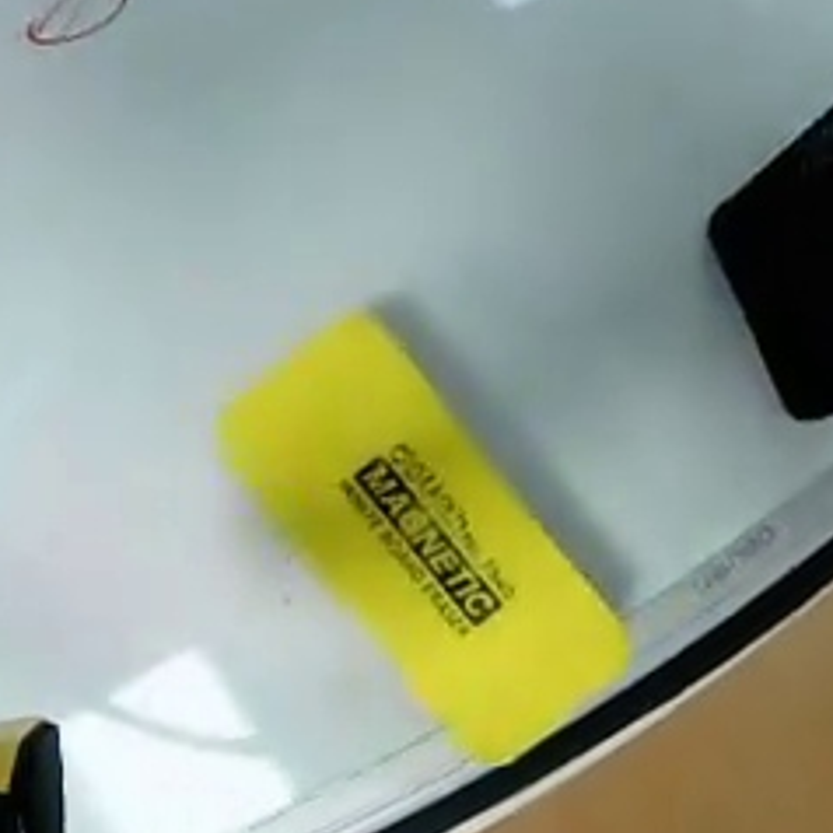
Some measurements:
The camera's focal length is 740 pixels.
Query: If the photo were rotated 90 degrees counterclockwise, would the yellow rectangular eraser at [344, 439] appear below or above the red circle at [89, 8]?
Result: Above
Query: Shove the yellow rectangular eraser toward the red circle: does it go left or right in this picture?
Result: Left
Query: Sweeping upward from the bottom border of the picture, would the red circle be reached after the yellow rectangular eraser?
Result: Yes
